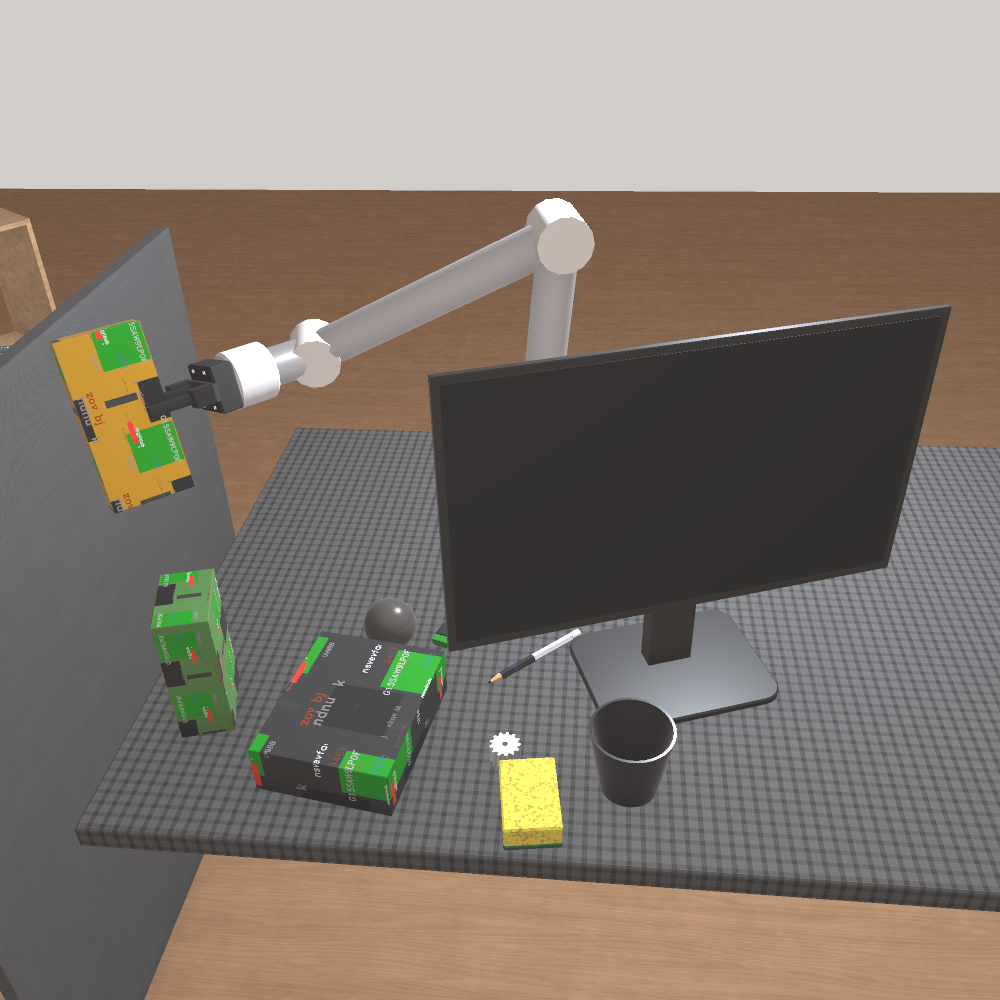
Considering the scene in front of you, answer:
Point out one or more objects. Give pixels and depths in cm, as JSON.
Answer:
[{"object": "box", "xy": [119, 414], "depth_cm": 109.0}]

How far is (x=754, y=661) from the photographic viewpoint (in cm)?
119.2

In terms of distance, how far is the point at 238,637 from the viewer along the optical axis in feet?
4.16

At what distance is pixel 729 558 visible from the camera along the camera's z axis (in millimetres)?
1113

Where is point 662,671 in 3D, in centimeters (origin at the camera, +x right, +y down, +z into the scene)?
(19.8, 20.9, 118.2)

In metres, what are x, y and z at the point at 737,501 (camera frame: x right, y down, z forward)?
(0.262, 0.002, 1.070)

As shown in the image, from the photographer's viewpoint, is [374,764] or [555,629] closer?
[374,764]

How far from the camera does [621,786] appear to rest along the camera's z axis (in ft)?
3.29

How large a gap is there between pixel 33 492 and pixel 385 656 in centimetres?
49.1

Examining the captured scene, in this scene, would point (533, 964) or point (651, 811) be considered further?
point (533, 964)

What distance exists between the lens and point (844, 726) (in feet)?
3.65

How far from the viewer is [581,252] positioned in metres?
1.07

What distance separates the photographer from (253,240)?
467.6cm

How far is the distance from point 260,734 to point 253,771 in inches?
1.60

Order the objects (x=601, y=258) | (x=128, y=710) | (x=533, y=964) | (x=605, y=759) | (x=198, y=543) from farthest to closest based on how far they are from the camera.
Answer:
1. (x=601, y=258)
2. (x=198, y=543)
3. (x=533, y=964)
4. (x=128, y=710)
5. (x=605, y=759)

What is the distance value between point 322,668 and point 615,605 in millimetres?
346

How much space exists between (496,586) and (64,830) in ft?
2.39

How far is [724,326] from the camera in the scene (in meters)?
3.70
